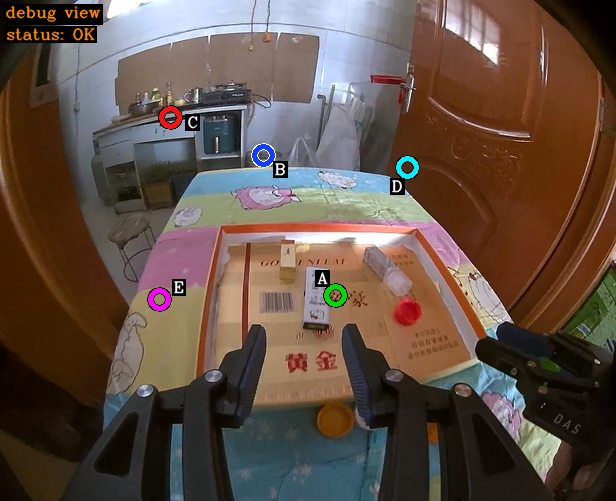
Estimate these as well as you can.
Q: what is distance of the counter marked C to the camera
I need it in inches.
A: Around 43.4in
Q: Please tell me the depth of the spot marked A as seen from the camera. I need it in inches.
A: Around 10.4in
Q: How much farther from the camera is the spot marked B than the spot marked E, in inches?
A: Around 58.9in
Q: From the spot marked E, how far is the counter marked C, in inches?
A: Around 59.4in
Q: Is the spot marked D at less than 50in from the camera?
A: Yes
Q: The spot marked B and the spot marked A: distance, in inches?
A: Around 70.5in
